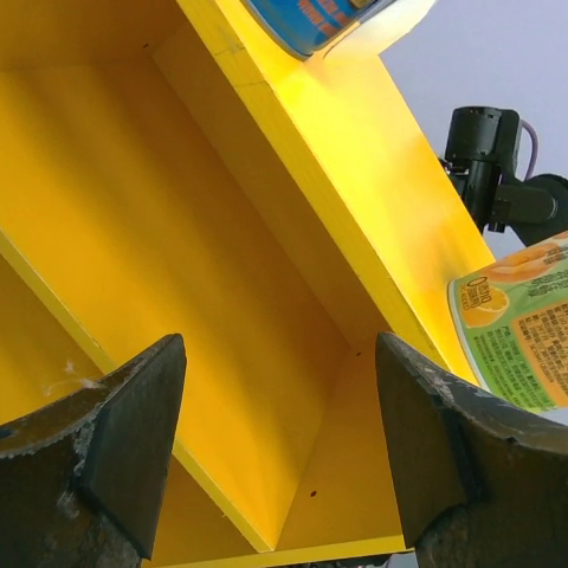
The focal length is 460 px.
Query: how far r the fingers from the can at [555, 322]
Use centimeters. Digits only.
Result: 11.9
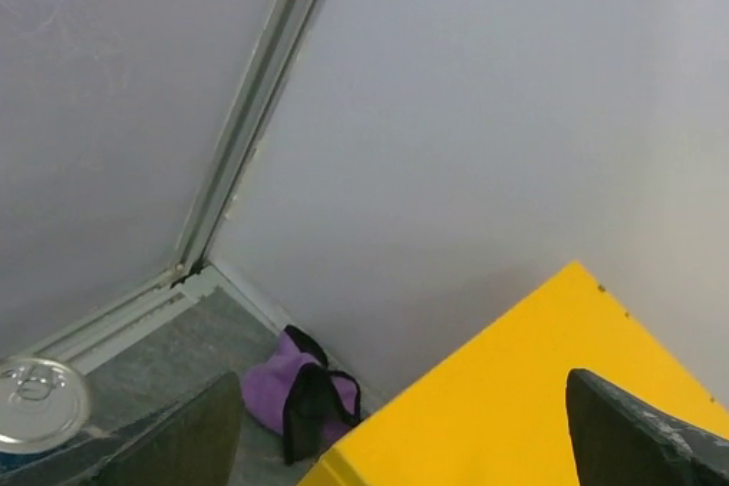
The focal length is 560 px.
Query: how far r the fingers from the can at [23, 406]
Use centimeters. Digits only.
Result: 39.1
